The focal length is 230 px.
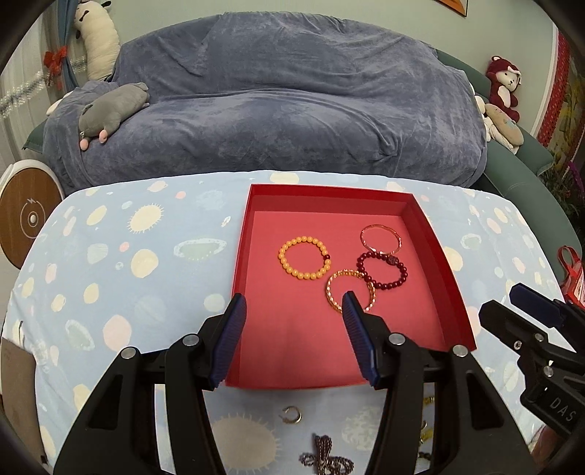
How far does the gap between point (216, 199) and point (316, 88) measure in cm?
91.1

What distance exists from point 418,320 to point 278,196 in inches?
9.62

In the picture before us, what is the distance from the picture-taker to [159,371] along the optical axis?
0.202ft

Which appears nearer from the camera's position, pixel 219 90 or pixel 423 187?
pixel 423 187

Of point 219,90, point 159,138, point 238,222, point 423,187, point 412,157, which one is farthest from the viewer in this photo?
point 219,90

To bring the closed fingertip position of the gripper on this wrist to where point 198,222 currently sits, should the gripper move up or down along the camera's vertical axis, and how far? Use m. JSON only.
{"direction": "up", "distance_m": 0.057}

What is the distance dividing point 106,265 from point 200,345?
293 millimetres

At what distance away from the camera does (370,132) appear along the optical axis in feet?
2.461

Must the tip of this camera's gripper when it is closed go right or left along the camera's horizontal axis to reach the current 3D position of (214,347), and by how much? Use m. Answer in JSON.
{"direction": "left", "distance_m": 0.030}

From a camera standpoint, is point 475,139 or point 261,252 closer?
point 261,252

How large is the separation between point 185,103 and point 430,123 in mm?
1162

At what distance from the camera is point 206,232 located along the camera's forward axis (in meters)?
0.296

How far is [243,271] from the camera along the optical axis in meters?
0.239

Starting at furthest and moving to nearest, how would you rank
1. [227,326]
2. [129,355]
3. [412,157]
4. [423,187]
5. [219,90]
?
[219,90] → [412,157] → [423,187] → [227,326] → [129,355]

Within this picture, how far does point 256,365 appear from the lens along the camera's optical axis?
191 mm

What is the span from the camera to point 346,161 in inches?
31.81

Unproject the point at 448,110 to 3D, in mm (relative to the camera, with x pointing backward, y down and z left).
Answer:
(-832, -667, -821)

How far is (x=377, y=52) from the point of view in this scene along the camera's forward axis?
0.885 meters

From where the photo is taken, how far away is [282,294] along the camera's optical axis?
0.798ft

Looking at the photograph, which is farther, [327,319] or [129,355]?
[327,319]

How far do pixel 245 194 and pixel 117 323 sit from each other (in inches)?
10.66

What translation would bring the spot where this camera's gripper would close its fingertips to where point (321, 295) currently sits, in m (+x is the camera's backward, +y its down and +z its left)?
(-0.115, 0.031, -0.033)

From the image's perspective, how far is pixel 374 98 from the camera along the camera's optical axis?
0.929 meters

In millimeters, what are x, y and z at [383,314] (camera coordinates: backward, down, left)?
(-231, 88, -103)

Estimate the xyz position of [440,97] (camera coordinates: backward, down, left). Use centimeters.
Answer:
(-84.0, -75.2, -79.5)

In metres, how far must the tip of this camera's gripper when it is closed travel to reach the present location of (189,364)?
0.077

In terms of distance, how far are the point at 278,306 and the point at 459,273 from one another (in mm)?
272
